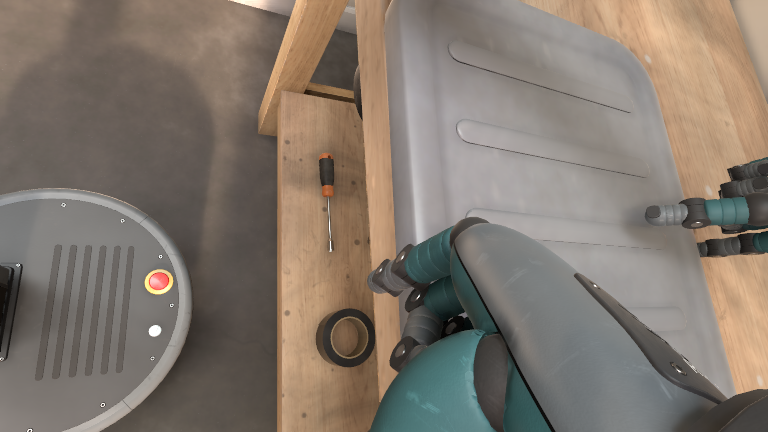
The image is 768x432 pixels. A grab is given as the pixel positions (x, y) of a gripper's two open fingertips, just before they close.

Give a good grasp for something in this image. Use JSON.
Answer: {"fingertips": [[142, 286], [174, 276]]}

